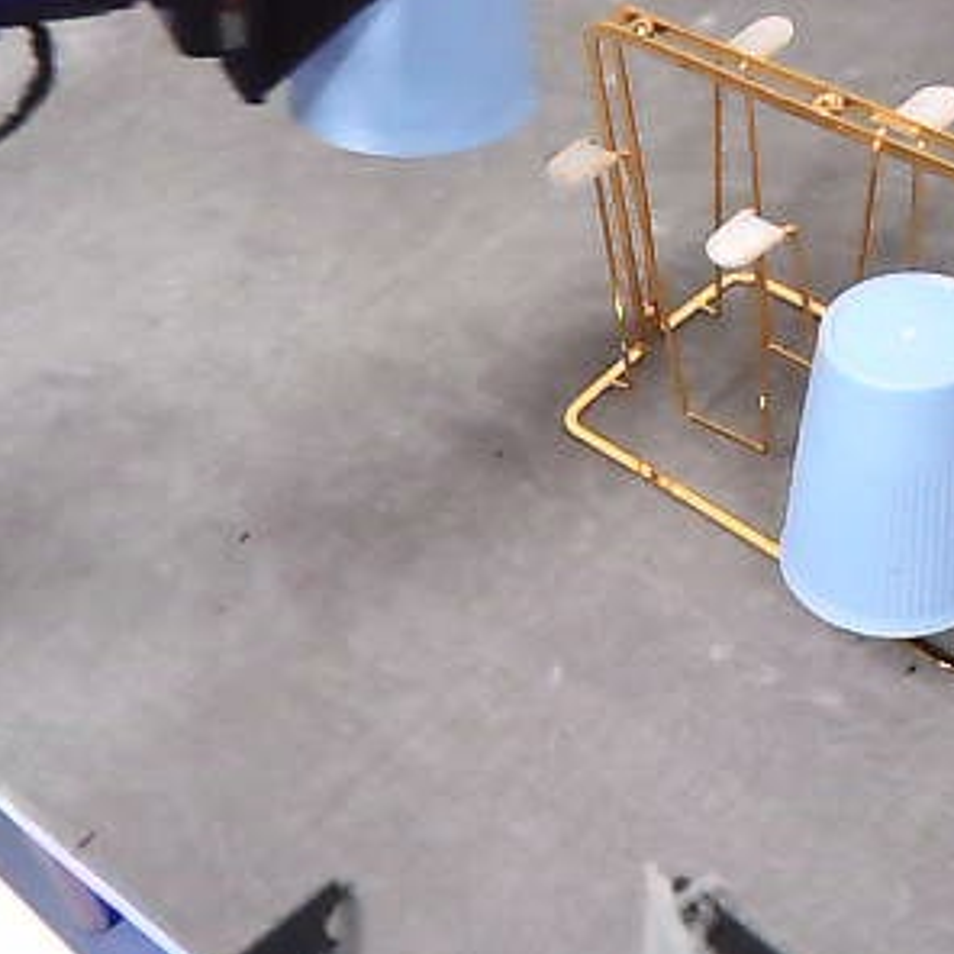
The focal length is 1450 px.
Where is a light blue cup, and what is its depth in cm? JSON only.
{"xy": [900, 481], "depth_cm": 46.3}
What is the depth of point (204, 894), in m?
0.55
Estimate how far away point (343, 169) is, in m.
0.80
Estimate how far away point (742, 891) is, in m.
0.51
